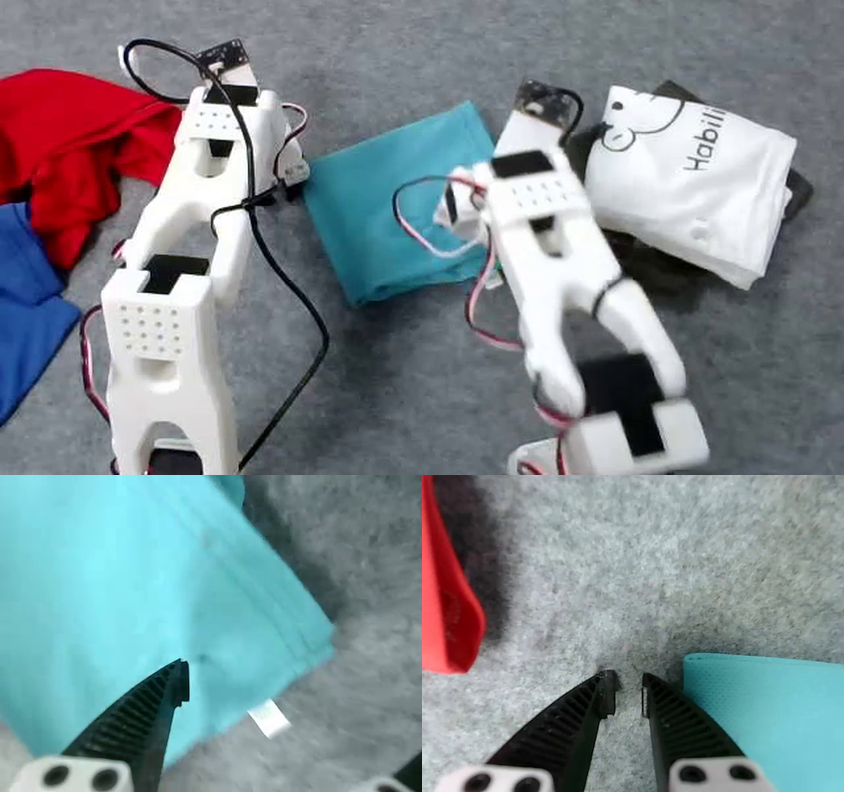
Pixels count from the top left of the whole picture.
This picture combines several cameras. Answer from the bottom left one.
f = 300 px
Q1. Tell me the distance between the camera and the small white label at (270, 719).
A1. 15.6 cm

Q2. Tell me how far into the scene the surface at (355, 724) sits, measured from the camera.
A2. 14.8 cm

Q3. Does the surface at (30, 521) appear closer to the camera than the surface at (43, 763) in this picture?
A3. no

Q4. Which is nearer in depth, the surface at (373, 575) or the surface at (350, 712)?
A4. the surface at (373, 575)

Q5. how far away is the surface at (392, 700) from the camera in this shot
A5. 14.1 cm

Q6. How far off is the surface at (230, 629) from whoever took this picture?
A6. 13.6 cm

Q7. In the actual world, the small white label at (270, 719) is how far from the surface at (30, 521)?
A7. 15.4 cm

